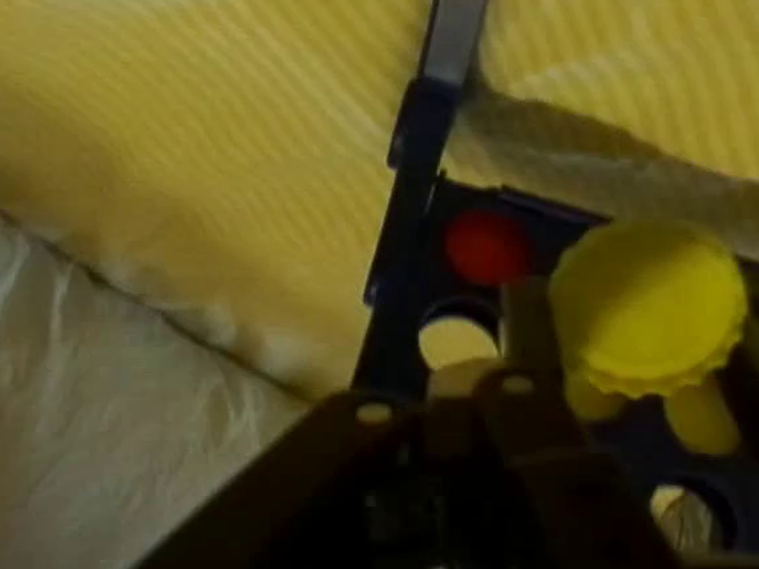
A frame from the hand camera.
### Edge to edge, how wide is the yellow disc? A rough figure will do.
30 mm

